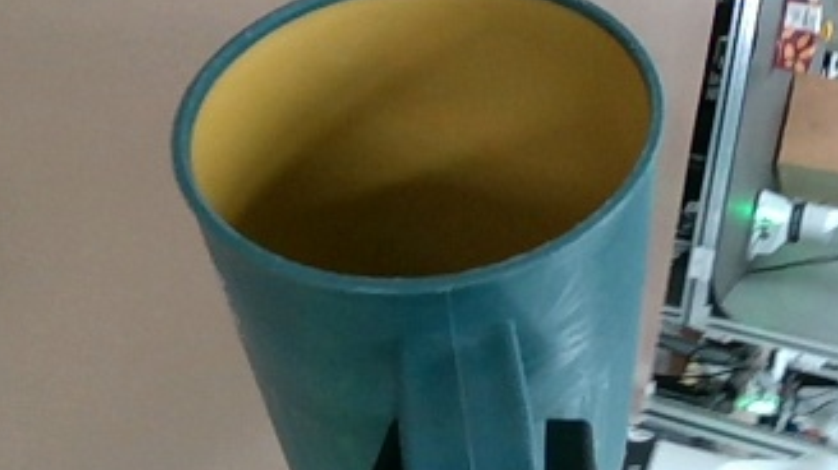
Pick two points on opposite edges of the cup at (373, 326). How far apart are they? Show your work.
True span ≈ 6.9 cm
Endpoints: (233, 312), (634, 353)
Span in pixels = sqrt((634 - 233)^2 + (353 - 312)^2) = 403 px
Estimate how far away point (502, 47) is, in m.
0.203
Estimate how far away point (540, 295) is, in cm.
14.1
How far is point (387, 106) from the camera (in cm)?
20.8
